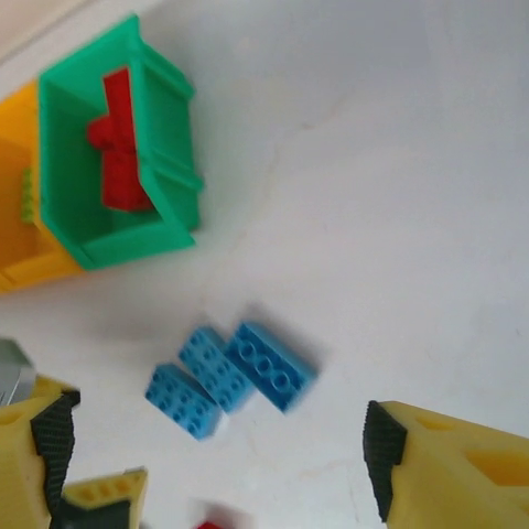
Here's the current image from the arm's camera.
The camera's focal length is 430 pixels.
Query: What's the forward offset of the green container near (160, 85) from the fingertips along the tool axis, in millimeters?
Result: 307 millimeters
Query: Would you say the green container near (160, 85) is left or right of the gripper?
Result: left
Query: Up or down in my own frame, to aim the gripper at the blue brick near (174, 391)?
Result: down
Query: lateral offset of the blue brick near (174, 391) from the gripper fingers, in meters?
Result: 0.03 meters left
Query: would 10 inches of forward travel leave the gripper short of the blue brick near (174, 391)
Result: no
